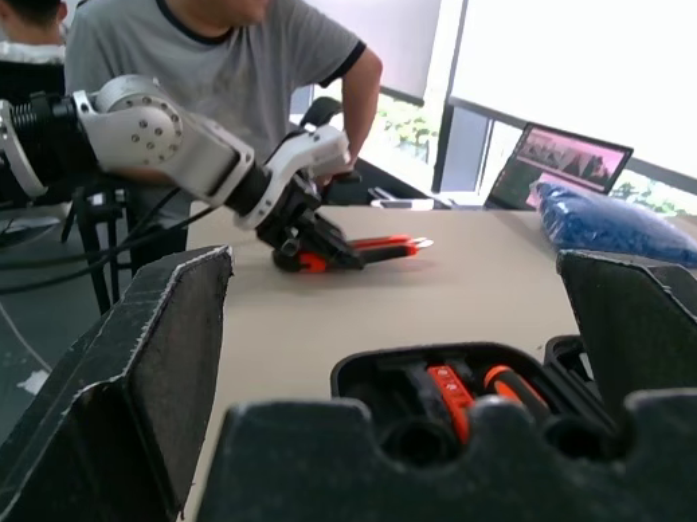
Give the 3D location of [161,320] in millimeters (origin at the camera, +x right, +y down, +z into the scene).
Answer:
(-23, 7, 67)

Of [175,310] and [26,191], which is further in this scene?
[26,191]

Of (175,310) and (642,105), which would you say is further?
(642,105)

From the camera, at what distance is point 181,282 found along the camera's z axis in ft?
0.250

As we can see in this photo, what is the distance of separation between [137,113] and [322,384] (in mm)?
220

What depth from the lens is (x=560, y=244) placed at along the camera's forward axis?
1.941 ft

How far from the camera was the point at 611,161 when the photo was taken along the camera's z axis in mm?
892

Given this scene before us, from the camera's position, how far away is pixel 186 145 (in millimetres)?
389

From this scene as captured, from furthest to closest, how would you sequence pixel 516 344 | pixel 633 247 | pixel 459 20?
1. pixel 459 20
2. pixel 633 247
3. pixel 516 344

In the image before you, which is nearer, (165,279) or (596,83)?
(165,279)

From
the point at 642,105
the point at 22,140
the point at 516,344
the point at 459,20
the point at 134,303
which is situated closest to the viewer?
the point at 134,303

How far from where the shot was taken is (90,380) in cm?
5.8

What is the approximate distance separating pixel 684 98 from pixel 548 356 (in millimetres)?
825

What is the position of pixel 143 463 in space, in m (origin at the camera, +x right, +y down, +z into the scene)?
(-0.025, 0.024, 0.064)

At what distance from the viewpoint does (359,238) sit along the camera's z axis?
23.39 inches

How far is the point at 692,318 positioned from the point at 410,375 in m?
0.275

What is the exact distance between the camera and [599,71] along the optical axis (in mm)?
1118

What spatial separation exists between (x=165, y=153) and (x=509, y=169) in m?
0.881

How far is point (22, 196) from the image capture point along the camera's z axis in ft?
1.155

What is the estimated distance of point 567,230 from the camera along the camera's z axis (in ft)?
1.919

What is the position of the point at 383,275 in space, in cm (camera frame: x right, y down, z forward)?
(3.4, 1.4, 51.2)

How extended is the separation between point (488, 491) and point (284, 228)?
421 millimetres

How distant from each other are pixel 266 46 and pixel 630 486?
0.993 meters
